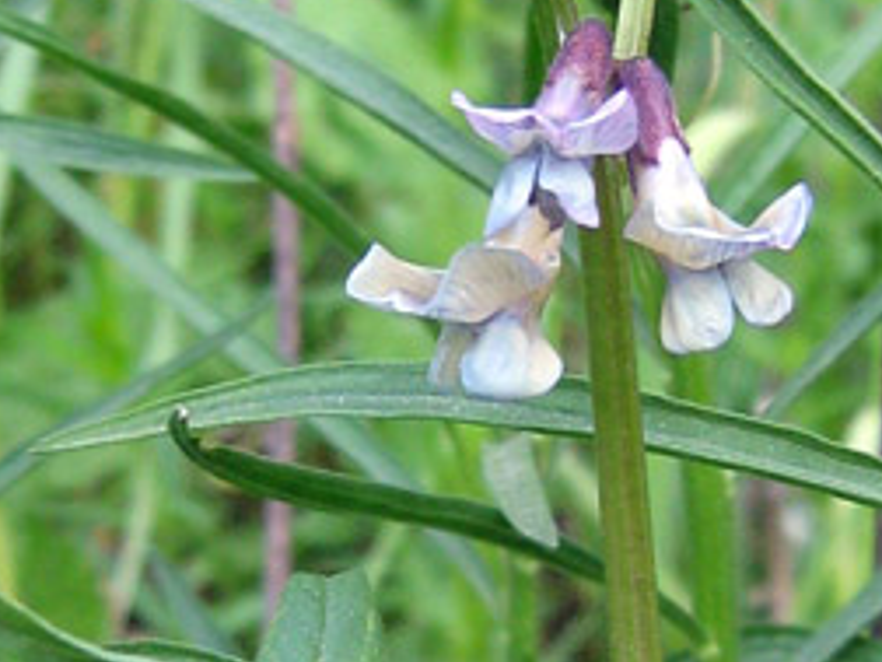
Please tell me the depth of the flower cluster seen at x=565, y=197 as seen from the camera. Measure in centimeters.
24.0 centimeters
